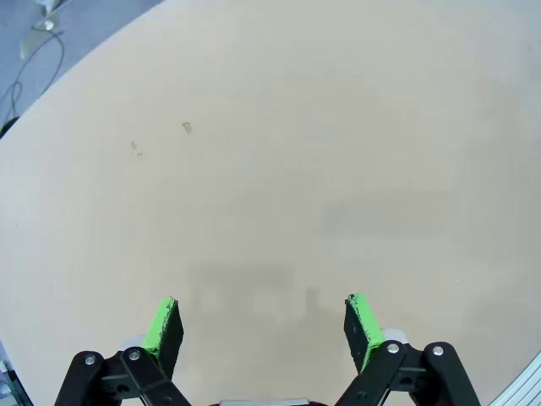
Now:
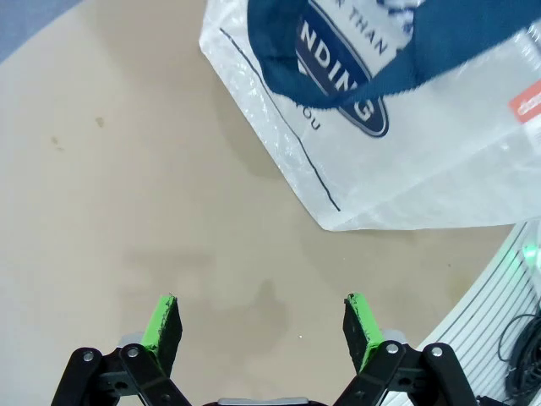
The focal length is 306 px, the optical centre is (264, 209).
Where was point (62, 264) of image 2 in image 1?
[135, 280]
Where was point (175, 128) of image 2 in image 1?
[272, 133]
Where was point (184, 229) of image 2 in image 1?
[281, 248]
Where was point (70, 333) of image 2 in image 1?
hidden
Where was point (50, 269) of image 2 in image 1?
[121, 284]
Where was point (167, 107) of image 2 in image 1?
[262, 111]
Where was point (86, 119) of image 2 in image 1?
[169, 122]
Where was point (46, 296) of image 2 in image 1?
[113, 313]
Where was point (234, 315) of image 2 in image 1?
[331, 347]
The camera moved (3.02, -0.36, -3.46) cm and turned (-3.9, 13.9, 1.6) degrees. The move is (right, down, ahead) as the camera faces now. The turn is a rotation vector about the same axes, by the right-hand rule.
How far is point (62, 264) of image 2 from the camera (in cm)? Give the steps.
Match in image 1: (135, 280)
Lens distortion: too large to triangulate
Depth by eye ≈ 26.5 cm
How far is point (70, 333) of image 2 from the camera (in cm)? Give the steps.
Match in image 1: hidden, so can't triangulate
Depth by eye ≈ 26.0 cm
